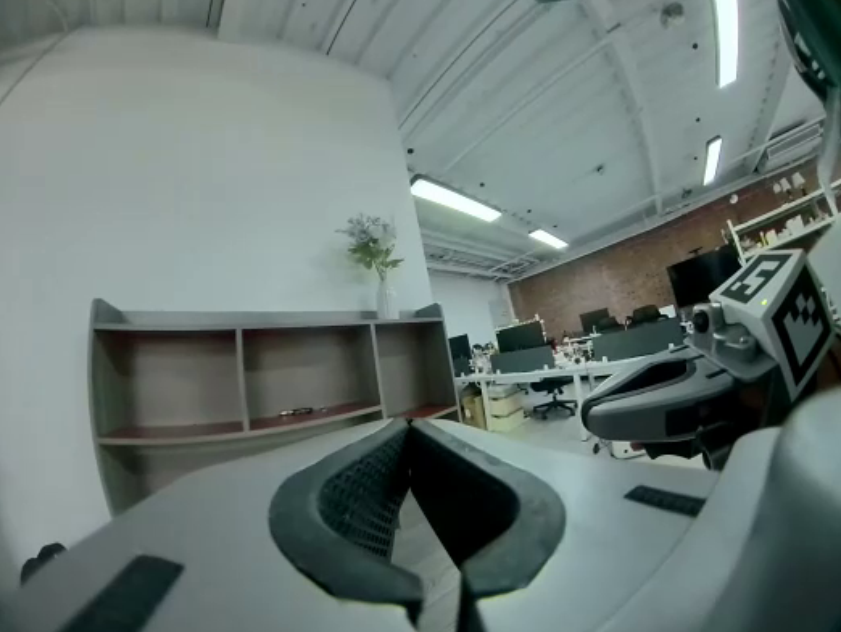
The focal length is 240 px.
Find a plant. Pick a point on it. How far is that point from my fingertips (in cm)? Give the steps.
Where the fingertips would meet: pixel (425, 415), depth ≈ 11.0 cm
Plant: pixel (371, 237), depth ≈ 79.1 cm
Forward = object depth - fingertip depth = 79.1 - 11.0 = 68.1 cm
Right of the fingertips ≈ -13.3 cm
Down from the fingertips ≈ -27.5 cm
Straight-line distance = sqrt(forward^2 + right^2 + down^2) = sqrt(68.1^2 + (-13.3)^2 + (-27.5)^2) = 74.6 cm
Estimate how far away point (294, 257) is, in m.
0.871
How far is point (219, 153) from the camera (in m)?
0.773
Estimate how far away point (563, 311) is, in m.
7.119
